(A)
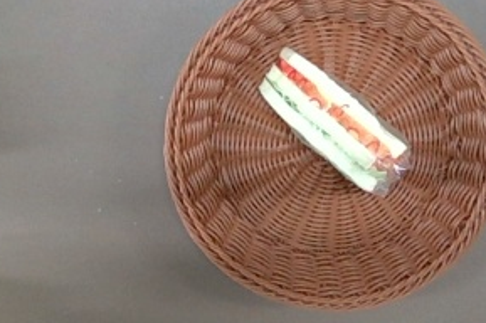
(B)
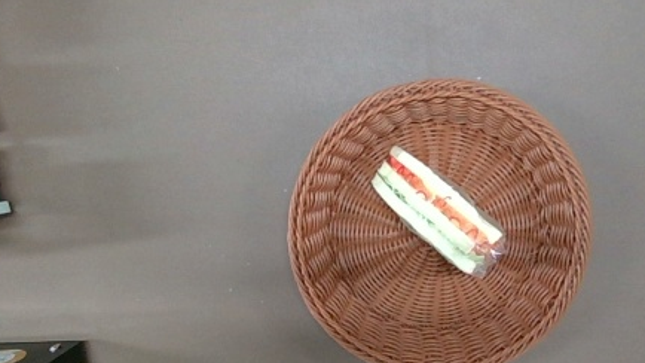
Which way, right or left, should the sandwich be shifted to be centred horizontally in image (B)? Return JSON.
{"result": "left"}
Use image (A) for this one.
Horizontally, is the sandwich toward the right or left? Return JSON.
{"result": "right"}
